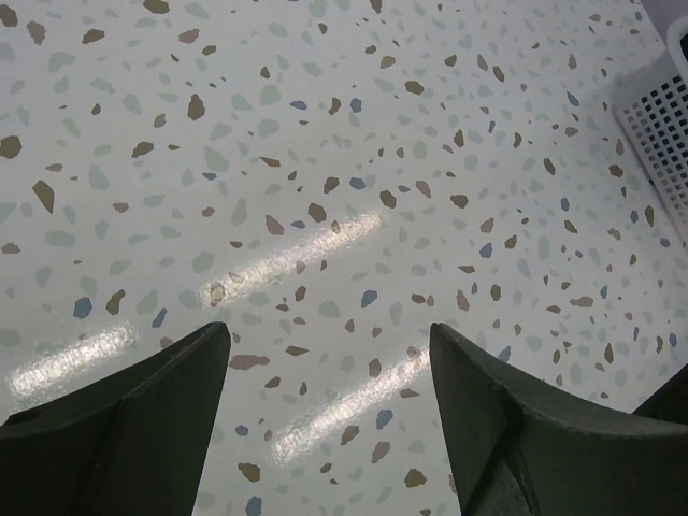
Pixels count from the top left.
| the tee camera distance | No tee visible. |
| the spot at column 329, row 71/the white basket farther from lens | The white basket. |
